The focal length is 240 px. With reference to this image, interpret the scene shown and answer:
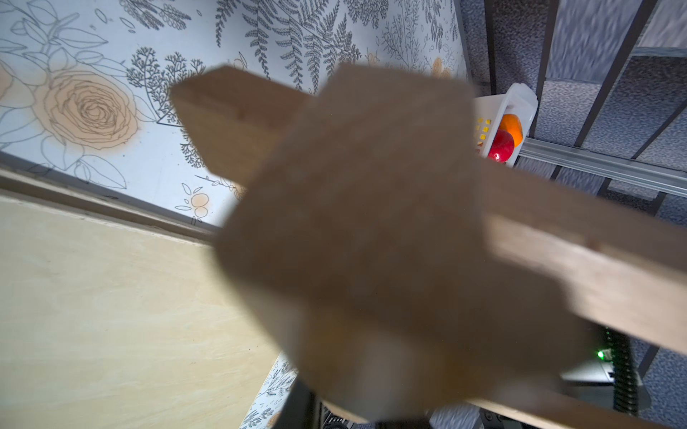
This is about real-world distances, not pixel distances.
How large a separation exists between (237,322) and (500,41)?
1.844 feet

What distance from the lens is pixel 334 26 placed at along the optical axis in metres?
0.222

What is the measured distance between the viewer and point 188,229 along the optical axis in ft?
0.628

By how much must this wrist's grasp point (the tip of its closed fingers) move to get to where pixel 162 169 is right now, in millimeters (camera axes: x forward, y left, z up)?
(75, 130, 79)

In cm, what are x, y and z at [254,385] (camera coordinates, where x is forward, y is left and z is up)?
(31.7, 12.2, -21.3)

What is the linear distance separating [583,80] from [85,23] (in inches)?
24.11

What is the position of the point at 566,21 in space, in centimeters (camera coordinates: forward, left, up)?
(34.0, -30.9, 25.3)

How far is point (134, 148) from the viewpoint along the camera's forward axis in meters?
0.155

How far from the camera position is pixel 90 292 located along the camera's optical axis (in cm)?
15.3

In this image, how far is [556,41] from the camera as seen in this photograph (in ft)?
1.216

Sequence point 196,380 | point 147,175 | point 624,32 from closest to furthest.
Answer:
1. point 147,175
2. point 196,380
3. point 624,32

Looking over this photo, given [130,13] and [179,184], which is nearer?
[130,13]

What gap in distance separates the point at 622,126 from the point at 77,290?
0.765m

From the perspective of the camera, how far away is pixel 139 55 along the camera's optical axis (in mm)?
141

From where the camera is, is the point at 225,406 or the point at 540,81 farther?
the point at 540,81

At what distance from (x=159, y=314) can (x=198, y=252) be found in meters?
0.054

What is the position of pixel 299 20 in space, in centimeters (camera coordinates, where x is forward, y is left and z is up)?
(19.7, 3.9, 14.7)

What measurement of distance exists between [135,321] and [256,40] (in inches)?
8.53

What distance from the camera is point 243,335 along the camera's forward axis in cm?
26.8

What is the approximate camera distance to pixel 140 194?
0.166 meters

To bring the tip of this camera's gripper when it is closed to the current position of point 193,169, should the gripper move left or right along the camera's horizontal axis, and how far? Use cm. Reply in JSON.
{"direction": "left", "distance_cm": 11.7}

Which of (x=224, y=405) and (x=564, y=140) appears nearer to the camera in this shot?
(x=224, y=405)

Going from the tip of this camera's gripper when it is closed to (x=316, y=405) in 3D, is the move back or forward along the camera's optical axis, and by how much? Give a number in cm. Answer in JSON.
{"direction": "back", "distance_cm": 3.3}

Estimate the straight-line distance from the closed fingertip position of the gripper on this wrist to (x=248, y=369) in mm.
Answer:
269

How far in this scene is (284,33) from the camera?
7.61 inches

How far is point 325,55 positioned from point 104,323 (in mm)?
263

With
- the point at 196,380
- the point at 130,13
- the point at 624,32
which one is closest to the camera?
the point at 130,13
